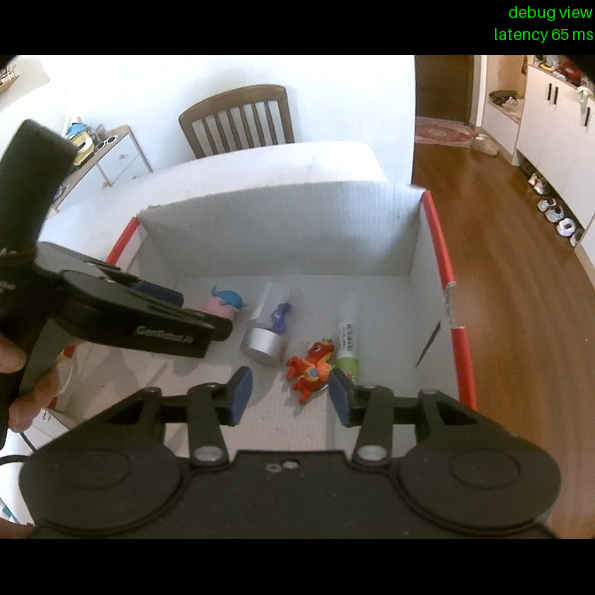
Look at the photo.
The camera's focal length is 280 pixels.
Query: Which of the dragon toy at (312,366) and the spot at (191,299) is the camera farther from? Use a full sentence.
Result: Checking the dragon toy at (312,366) against the spot at (191,299), the farther from the camera turns out to be the spot at (191,299).
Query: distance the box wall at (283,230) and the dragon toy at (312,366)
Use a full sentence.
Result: From the box wall at (283,230) to the dragon toy at (312,366) it is 0.128 m.
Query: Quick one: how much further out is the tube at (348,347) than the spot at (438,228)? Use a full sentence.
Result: From the camera, the tube at (348,347) is more distant than the spot at (438,228) by 0.065 m.
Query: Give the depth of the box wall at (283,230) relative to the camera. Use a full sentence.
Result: In camera coordinates, the box wall at (283,230) has a depth of 0.256 m.
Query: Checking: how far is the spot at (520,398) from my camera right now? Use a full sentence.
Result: Along the camera's viewing axis, the spot at (520,398) is 0.796 m out.
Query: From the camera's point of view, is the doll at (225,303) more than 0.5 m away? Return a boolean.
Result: False
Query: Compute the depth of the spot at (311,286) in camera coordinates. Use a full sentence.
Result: The spot at (311,286) has a depth from the camera of 0.293 m.
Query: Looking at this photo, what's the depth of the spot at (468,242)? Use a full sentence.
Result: The camera is separated from the spot at (468,242) by 1.237 m.
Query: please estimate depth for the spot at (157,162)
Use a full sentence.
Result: The z-distance from the camera to the spot at (157,162) is 1.167 m.
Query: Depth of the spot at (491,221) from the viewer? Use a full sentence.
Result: The spot at (491,221) sits 1.287 m from the camera.
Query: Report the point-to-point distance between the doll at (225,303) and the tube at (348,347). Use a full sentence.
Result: A string stretched from the doll at (225,303) to the tube at (348,347) would measure 0.124 m.
